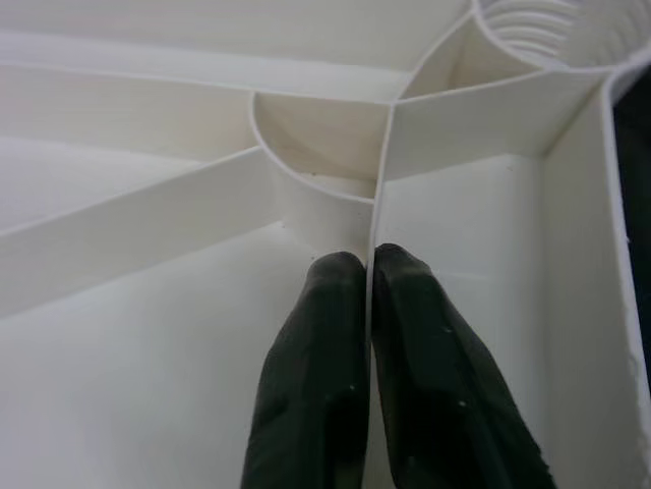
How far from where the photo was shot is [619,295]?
0.255 feet

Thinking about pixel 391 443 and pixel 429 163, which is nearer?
pixel 391 443

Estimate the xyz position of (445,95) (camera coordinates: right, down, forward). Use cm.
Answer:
(3.1, -3.8, 10.8)

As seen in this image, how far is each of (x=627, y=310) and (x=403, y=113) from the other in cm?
6.9

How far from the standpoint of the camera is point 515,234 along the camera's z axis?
121mm

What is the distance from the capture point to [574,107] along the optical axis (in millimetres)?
111

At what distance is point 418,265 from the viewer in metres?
0.081

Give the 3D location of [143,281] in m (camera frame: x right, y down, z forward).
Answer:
(-0.057, 0.012, 0.128)

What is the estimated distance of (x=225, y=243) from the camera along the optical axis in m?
0.131

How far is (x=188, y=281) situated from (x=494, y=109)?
10.2 centimetres

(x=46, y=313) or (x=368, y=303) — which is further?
(x=46, y=313)

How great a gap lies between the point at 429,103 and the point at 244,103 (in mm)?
52

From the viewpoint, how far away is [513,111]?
0.113m

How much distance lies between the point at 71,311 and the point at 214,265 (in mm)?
46

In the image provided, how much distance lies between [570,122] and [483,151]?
2.4cm

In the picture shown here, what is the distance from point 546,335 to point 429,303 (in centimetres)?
5.6

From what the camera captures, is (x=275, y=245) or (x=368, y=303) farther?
(x=275, y=245)

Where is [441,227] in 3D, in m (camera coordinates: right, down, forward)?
(0.034, -0.004, 0.124)

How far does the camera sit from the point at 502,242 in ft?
0.396

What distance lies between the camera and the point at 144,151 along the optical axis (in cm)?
14.7

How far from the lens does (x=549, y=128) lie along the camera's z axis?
0.394ft
